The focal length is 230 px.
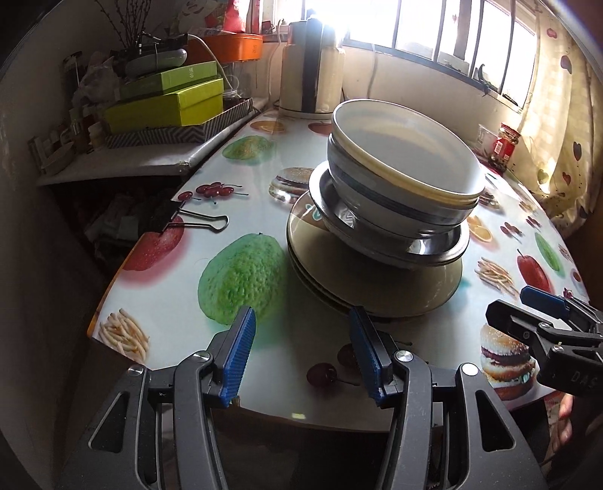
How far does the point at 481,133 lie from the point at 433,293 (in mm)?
652

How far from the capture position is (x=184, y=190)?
0.254m

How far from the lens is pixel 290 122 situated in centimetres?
42.3

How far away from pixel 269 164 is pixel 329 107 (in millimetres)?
267

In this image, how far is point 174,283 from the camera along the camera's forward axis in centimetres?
16.9

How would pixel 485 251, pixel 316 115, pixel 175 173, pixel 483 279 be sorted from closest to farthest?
pixel 483 279
pixel 485 251
pixel 175 173
pixel 316 115

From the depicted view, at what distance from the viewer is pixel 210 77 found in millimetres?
355

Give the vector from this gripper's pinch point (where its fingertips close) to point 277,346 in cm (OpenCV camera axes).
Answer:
(-1.5, 2.8, 1.5)

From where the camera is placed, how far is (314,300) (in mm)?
169

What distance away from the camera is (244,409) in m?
0.116

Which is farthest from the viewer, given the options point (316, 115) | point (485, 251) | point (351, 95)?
point (351, 95)

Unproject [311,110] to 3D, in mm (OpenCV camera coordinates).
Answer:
(26, -305, 428)

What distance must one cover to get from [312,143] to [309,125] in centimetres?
9.8

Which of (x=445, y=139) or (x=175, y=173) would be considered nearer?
(x=445, y=139)

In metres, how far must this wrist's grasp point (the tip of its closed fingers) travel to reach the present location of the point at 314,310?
0.036

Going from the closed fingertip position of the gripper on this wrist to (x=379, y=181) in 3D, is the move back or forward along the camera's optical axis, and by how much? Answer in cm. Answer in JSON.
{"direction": "back", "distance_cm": 2.7}

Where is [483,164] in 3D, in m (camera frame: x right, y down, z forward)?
(0.478, -0.230, 0.426)

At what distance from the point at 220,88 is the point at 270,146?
0.226 m

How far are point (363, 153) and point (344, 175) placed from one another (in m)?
0.020

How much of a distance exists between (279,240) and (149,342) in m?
0.141

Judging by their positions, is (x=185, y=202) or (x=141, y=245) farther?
(x=185, y=202)

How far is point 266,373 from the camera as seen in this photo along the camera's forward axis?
0.433 ft

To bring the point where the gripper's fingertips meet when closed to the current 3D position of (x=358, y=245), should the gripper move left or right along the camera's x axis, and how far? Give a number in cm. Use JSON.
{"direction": "right", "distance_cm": 3.3}

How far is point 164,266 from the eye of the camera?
17.9 centimetres

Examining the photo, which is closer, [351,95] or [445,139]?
[445,139]

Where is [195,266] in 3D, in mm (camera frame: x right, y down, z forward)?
(-89, 12, 182)

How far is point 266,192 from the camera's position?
253 millimetres
